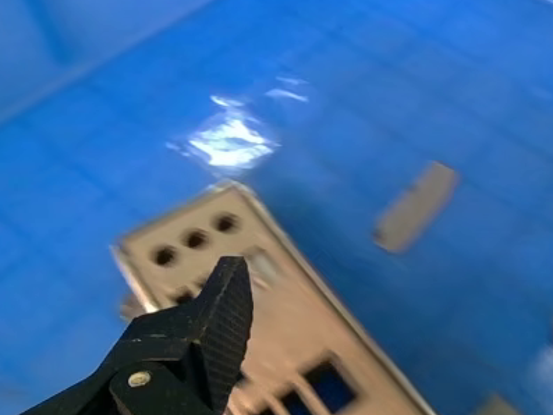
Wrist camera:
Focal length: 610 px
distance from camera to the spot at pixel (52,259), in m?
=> 0.228
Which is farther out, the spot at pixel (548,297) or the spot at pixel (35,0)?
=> spot at pixel (35,0)
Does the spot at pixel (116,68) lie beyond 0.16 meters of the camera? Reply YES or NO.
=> YES
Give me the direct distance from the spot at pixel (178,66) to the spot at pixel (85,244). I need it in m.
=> 0.095
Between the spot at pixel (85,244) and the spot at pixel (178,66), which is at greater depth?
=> spot at pixel (178,66)
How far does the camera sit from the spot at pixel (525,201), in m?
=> 0.219
